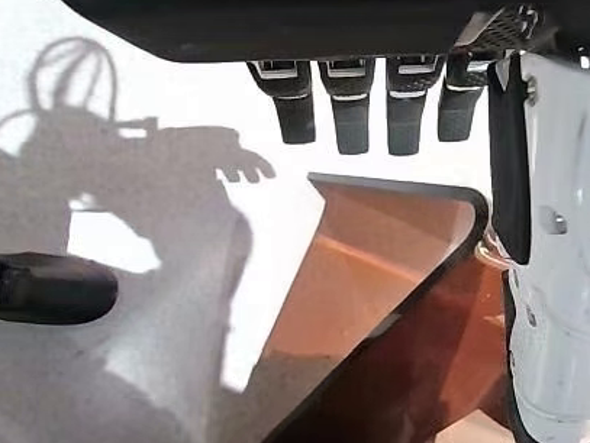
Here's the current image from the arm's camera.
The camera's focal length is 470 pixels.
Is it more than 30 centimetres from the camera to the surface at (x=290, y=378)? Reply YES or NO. YES
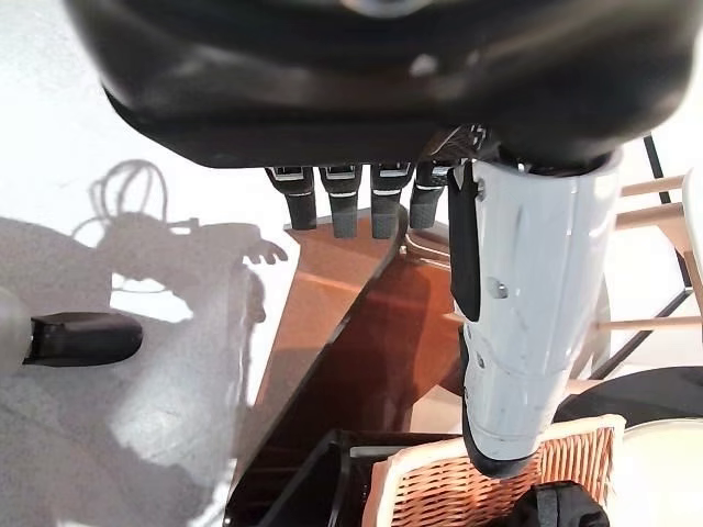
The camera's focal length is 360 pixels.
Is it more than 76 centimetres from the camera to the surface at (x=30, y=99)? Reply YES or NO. NO
